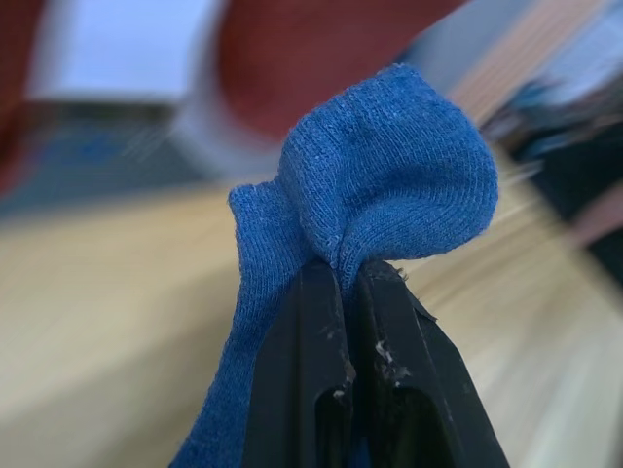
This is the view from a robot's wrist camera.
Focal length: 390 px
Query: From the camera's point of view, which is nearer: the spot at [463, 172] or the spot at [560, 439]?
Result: The spot at [463, 172].
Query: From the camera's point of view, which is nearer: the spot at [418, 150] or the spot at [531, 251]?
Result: The spot at [418, 150].
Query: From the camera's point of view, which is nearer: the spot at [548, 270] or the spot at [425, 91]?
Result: The spot at [425, 91].
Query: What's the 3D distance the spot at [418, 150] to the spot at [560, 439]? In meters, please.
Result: 0.276 m.
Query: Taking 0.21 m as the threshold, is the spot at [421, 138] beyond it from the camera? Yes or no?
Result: No.
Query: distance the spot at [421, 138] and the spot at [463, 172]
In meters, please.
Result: 0.013 m.
